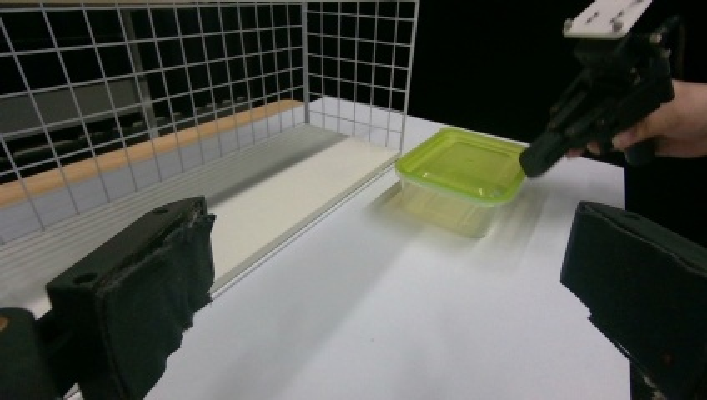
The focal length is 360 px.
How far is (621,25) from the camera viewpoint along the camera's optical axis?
0.26 meters

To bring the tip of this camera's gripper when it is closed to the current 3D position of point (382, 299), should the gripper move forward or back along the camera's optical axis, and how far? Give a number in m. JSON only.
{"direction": "forward", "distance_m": 0.154}

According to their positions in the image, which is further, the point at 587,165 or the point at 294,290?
the point at 587,165

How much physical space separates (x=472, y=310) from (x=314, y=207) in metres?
0.17

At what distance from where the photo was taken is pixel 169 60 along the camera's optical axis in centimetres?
44.5

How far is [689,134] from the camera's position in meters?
0.32

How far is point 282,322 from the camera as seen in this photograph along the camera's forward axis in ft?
0.80

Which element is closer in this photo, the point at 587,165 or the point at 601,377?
the point at 601,377

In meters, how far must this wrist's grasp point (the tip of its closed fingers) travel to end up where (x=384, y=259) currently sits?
0.20

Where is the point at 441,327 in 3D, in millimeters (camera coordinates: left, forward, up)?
(-60, 247, -87)

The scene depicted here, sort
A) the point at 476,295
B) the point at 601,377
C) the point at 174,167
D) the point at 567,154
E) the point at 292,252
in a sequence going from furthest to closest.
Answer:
the point at 174,167 → the point at 567,154 → the point at 292,252 → the point at 476,295 → the point at 601,377

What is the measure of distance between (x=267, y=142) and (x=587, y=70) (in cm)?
35.4

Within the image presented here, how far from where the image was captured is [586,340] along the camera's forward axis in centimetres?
24.3

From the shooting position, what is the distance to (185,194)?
35.0cm

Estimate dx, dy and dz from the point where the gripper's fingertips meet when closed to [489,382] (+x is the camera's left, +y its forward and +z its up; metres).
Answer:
(-0.071, 0.100, -0.101)

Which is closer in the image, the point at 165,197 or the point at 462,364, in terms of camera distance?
the point at 462,364

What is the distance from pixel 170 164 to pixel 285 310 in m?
0.24

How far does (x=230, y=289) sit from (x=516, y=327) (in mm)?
205

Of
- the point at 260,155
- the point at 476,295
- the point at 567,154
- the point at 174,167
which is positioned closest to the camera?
the point at 476,295

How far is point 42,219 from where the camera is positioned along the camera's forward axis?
12.08 inches

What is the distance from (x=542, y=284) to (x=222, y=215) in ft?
0.90

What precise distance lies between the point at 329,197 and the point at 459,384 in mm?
205

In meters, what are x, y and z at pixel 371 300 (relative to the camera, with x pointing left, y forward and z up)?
(-0.013, 0.265, -0.073)

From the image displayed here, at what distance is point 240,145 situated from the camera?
1.471 ft

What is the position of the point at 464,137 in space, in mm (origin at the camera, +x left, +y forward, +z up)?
(-133, 434, 76)

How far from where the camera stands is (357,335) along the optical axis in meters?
0.24

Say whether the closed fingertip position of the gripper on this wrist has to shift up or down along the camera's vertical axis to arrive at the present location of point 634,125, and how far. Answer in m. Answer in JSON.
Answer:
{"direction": "up", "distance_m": 0.071}
